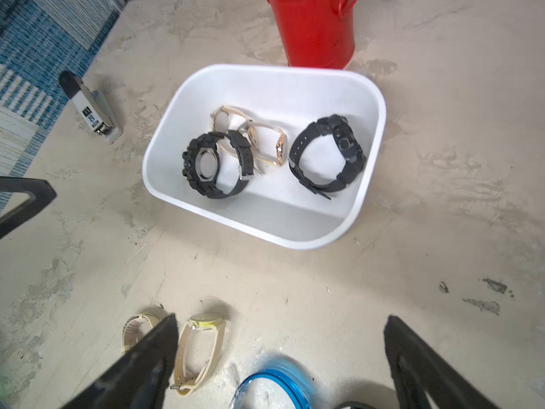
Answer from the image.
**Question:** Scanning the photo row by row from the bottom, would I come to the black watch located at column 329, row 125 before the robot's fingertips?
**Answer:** No.

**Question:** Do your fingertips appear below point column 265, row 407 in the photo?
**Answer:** No.

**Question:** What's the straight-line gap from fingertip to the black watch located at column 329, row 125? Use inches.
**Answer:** 7.6 in.

